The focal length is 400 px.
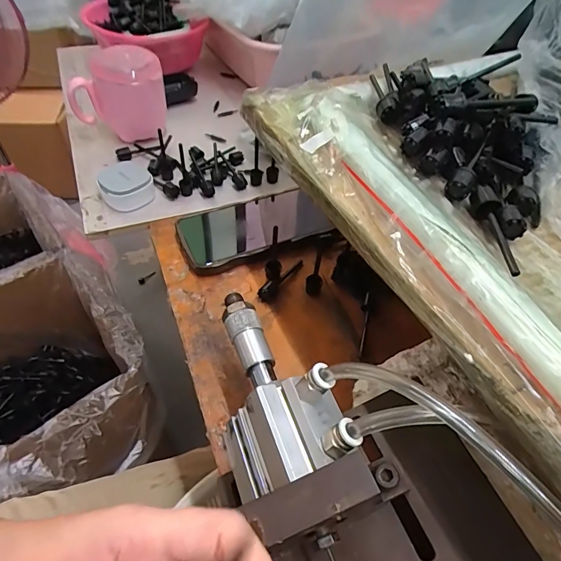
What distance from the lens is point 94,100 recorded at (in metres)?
0.543

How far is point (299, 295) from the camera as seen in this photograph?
38.0cm

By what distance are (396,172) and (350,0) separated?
1.345 feet

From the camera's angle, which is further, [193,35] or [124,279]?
[124,279]

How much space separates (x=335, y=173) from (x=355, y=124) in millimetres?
43

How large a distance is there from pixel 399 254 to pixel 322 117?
129mm

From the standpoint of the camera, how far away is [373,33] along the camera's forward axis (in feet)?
1.927

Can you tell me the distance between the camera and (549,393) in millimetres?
161

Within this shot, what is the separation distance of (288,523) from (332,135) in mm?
231

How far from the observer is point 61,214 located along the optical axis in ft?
3.295

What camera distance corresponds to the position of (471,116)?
259 mm

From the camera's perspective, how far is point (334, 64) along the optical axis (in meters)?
0.575

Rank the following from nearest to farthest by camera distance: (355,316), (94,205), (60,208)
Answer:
1. (355,316)
2. (94,205)
3. (60,208)

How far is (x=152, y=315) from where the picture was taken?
1260mm

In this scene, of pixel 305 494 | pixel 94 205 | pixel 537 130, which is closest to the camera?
pixel 305 494

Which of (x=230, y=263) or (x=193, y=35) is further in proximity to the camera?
(x=193, y=35)

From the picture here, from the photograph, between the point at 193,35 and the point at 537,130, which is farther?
the point at 193,35

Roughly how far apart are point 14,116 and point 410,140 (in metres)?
1.514

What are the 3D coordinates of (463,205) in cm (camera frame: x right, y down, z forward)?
(11.3, -4.6, 24.7)

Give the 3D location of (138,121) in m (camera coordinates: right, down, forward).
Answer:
(-0.216, -0.242, 0.612)

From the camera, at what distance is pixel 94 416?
0.560 meters

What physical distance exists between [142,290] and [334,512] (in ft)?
3.897

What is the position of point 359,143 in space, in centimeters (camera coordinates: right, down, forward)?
(5.2, -8.9, 26.2)
